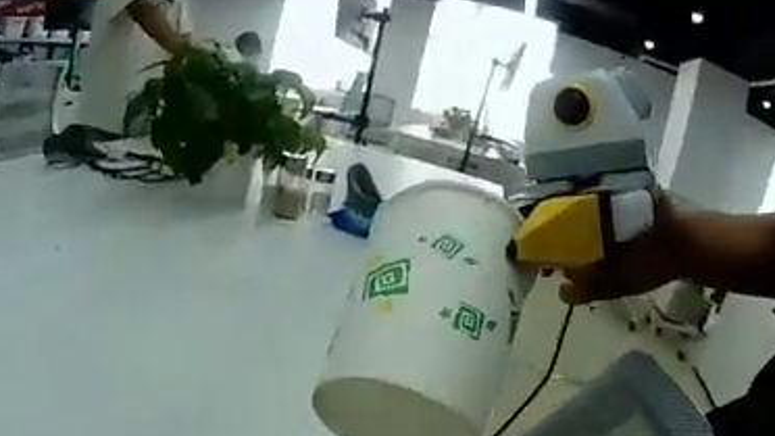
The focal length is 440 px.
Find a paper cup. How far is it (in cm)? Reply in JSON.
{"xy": [407, 389], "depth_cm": 11.5}
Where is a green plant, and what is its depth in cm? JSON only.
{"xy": [213, 107], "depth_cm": 68.8}
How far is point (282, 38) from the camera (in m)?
5.405
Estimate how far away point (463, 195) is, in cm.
14.9
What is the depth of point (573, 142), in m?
0.229
